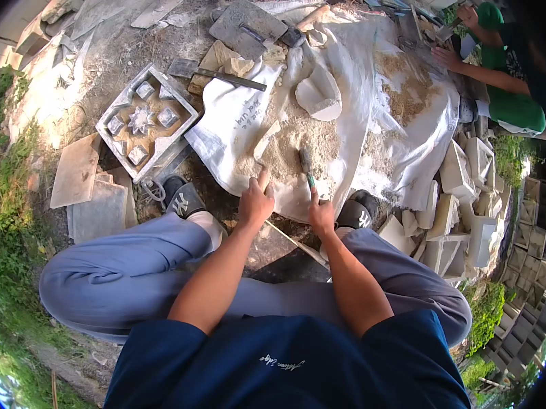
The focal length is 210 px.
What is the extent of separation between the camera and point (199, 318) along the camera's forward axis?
273 millimetres

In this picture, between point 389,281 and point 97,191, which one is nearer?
point 389,281

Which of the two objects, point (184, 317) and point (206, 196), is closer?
point (184, 317)

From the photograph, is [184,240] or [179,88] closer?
[184,240]

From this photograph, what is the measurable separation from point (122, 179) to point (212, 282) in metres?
0.476

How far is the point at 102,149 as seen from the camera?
1.746ft

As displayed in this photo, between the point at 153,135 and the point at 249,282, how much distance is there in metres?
0.448

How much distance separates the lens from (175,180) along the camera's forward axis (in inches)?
21.33

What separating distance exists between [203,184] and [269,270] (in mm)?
313

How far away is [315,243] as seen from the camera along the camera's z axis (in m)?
0.647

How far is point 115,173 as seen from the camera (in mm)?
533

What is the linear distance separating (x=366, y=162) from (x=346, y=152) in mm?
79

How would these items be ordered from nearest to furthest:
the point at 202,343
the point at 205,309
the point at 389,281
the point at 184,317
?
the point at 202,343 → the point at 184,317 → the point at 205,309 → the point at 389,281

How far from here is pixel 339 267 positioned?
41.9 centimetres

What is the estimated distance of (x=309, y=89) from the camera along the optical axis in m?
0.539

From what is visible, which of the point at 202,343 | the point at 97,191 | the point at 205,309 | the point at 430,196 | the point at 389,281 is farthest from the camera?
the point at 430,196

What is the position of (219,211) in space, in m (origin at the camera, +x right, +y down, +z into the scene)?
(-0.158, 0.022, 0.606)

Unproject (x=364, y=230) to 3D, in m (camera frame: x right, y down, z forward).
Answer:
(0.265, 0.074, 0.565)

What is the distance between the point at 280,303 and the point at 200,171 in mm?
423

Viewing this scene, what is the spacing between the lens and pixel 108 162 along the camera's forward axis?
54.1 cm

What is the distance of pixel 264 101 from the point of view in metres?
0.555

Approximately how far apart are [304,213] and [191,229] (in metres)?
0.323

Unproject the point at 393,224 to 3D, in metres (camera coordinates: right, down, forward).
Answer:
(0.431, 0.069, 0.659)
